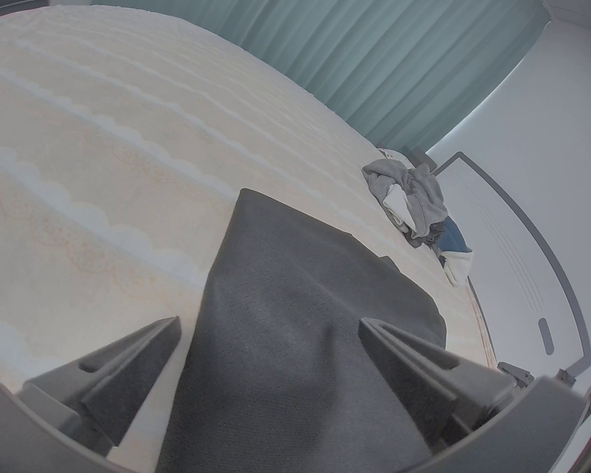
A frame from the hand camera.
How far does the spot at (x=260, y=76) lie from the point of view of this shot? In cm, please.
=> 50.4 cm
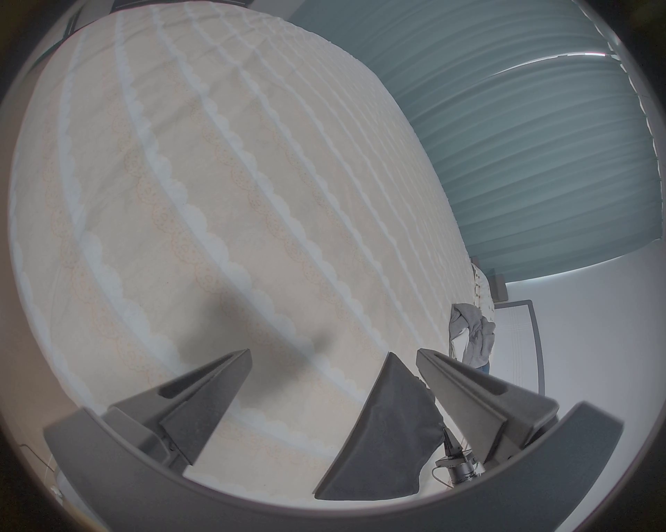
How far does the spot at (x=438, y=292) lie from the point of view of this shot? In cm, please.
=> 44.7 cm
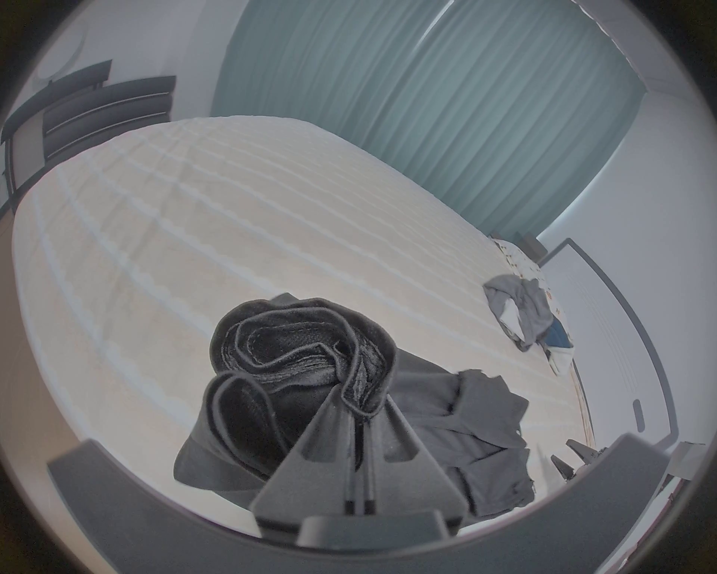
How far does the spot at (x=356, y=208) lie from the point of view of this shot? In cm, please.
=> 44.0 cm
